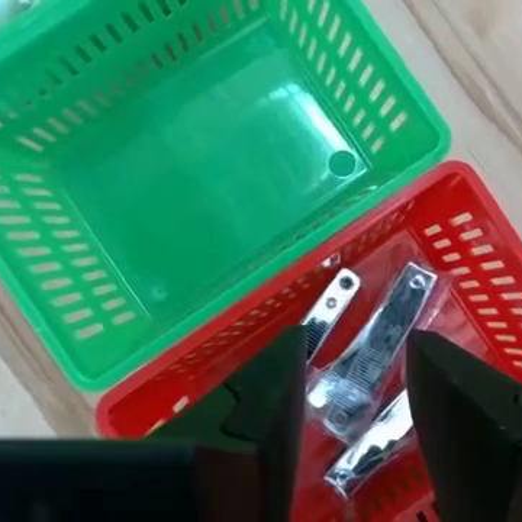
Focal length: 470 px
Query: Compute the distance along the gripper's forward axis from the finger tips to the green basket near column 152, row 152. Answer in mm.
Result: 119 millimetres
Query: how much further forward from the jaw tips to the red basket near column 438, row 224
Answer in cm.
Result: 8.9 centimetres
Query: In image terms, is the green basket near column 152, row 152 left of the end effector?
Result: yes
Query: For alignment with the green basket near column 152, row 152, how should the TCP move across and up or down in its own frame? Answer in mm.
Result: left by 82 millimetres and up by 28 millimetres
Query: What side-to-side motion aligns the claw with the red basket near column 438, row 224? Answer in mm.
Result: right by 41 millimetres
